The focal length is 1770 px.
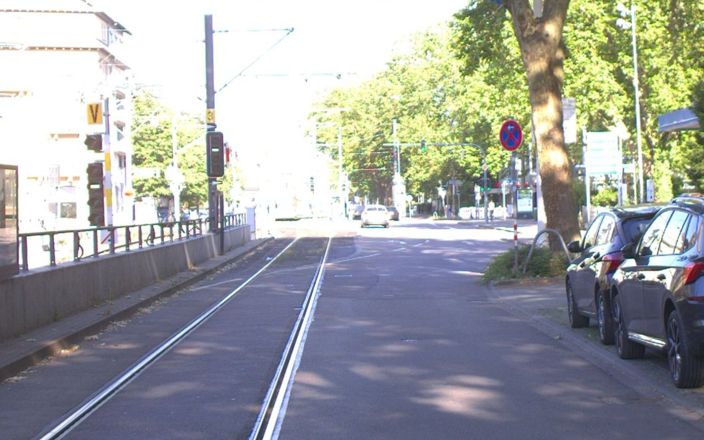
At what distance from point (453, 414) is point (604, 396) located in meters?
1.77

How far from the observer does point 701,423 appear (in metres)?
11.9

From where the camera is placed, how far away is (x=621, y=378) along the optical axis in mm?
14962

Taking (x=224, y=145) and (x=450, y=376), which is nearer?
(x=450, y=376)

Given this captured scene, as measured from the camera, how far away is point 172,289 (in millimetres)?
29039

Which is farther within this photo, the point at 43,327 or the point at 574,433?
the point at 43,327

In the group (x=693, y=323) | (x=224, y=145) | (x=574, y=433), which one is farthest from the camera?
(x=224, y=145)

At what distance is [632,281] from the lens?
17.1 m

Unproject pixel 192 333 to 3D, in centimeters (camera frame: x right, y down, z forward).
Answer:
(-188, 133, 2094)

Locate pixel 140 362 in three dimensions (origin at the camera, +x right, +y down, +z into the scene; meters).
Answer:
(-2.02, 1.35, 16.96)

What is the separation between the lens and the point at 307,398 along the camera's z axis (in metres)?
13.4

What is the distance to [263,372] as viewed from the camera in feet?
51.3

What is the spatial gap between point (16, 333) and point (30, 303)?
0.90m

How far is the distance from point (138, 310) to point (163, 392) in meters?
10.1

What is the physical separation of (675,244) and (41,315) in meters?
7.41

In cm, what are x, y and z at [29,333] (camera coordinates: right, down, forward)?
(-342, 119, 1885)

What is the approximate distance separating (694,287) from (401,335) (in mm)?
5989

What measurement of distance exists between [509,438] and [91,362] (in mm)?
6720

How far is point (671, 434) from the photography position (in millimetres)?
11335

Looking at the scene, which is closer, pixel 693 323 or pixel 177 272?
pixel 693 323

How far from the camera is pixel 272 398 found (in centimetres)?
1368

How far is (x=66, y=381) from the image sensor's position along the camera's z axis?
15.1m

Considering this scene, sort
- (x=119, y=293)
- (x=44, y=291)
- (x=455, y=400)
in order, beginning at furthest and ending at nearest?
(x=119, y=293)
(x=44, y=291)
(x=455, y=400)
